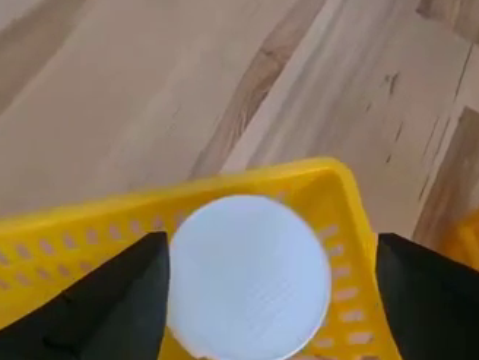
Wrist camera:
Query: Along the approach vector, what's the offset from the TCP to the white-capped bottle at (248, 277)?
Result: around 12 mm
